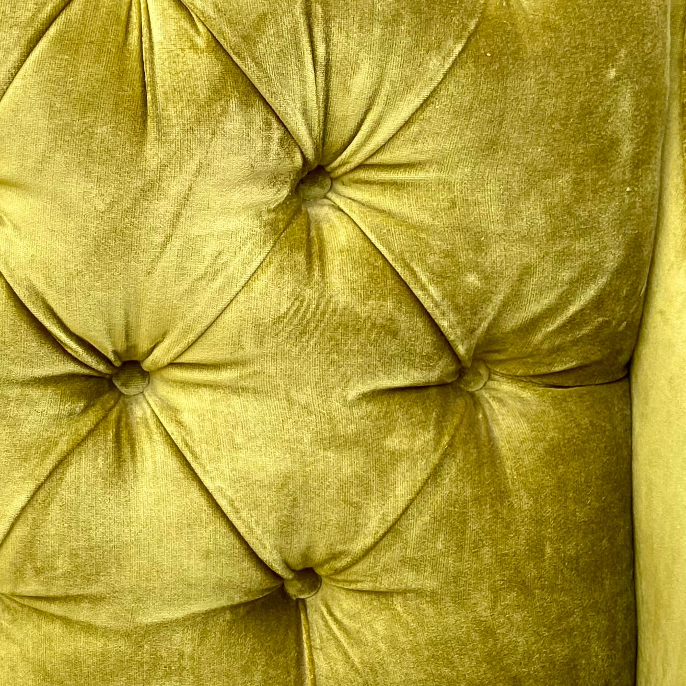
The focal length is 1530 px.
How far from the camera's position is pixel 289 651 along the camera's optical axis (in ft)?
3.34

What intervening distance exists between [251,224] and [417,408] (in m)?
0.16

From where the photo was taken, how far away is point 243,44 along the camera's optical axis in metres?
0.96

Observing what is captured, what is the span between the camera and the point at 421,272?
99 centimetres

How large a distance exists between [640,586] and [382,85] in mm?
376

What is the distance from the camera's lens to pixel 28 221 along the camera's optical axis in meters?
0.95

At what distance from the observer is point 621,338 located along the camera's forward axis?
41.4 inches

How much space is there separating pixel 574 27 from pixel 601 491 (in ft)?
1.00

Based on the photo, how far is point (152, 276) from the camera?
3.16ft

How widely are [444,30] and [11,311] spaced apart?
33 centimetres

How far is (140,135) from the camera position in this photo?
0.95 metres

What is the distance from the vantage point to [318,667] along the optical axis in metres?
1.01

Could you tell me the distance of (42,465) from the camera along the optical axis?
963mm

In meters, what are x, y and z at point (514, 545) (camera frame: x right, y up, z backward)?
(0.11, -0.13, -1.02)

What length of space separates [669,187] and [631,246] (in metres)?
0.05

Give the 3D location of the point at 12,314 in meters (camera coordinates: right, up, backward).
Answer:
(-0.21, 0.02, -0.95)

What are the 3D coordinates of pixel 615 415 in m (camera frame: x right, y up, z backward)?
(0.18, -0.05, -1.06)

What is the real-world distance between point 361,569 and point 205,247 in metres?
0.24
